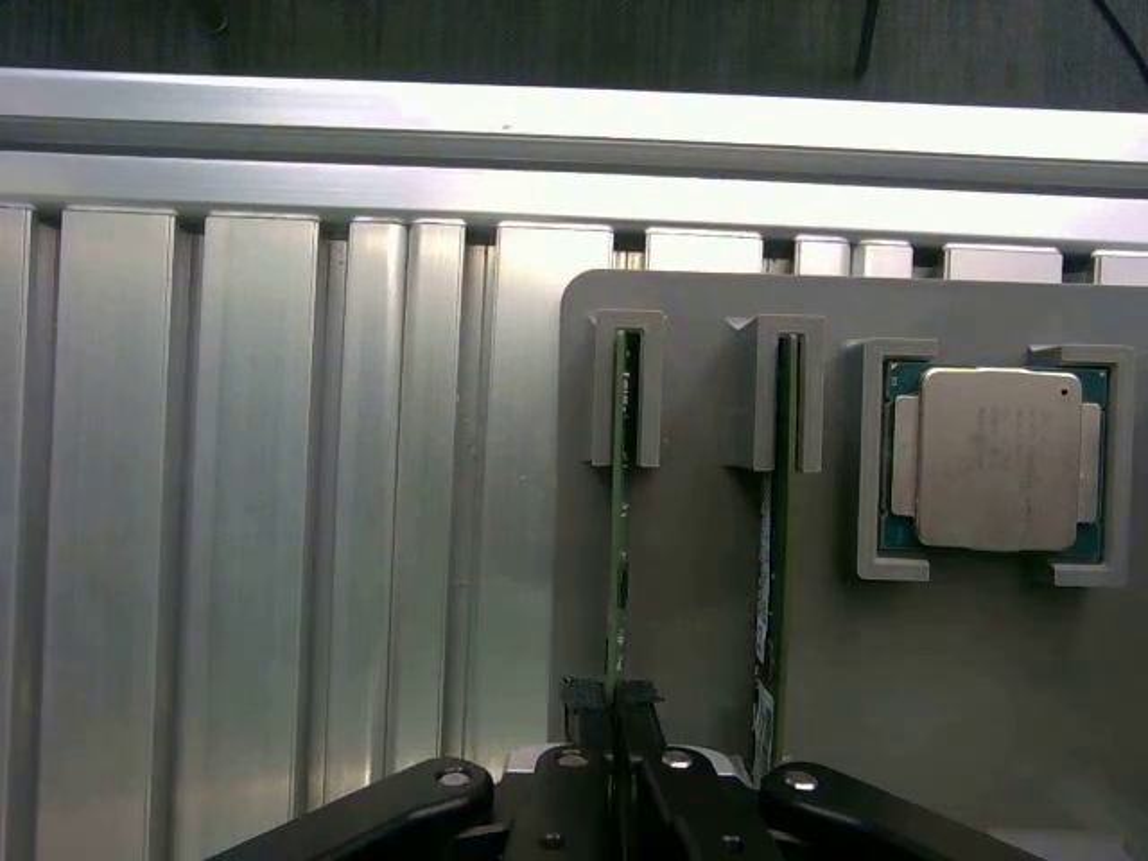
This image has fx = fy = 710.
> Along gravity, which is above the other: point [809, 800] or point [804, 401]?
Point [809, 800]
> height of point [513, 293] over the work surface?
Approximately 0.0 cm
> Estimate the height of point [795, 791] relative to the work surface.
Approximately 8.3 cm
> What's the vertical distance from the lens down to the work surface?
Approximately 18.4 cm
